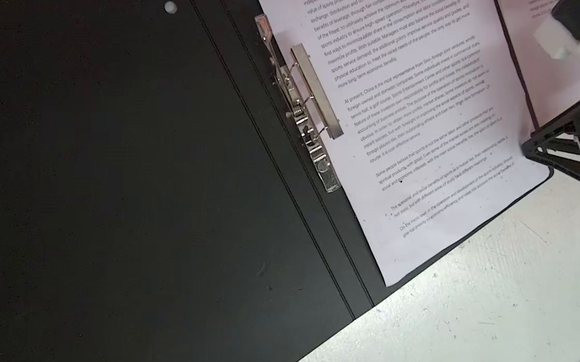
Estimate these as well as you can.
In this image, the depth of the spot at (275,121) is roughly 11.1 inches.
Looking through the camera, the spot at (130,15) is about 10.5 inches away.
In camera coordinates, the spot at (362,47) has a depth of 11.6 inches.
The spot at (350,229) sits 11.5 inches from the camera.
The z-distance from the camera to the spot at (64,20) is 10.2 inches.
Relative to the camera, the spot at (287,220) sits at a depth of 11.2 inches.
